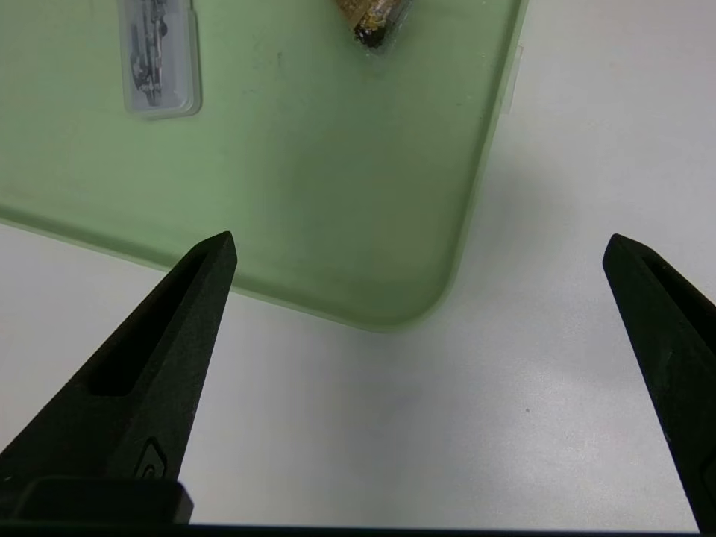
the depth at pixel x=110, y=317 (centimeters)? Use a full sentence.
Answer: Along the camera's viewing axis, pixel x=110, y=317 is 27.0 cm out.
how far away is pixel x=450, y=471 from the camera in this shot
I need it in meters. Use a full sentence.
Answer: Pixel x=450, y=471 lies at roughly 0.228 m from the camera.
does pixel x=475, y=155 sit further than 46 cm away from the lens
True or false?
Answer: False
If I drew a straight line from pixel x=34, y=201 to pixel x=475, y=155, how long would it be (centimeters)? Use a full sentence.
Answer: The distance of pixel x=34, y=201 from pixel x=475, y=155 is about 24.2 cm.
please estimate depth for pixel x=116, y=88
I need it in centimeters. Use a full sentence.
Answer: Looking through the camera, pixel x=116, y=88 is about 26.0 cm away.
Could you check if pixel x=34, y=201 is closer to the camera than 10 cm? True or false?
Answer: False
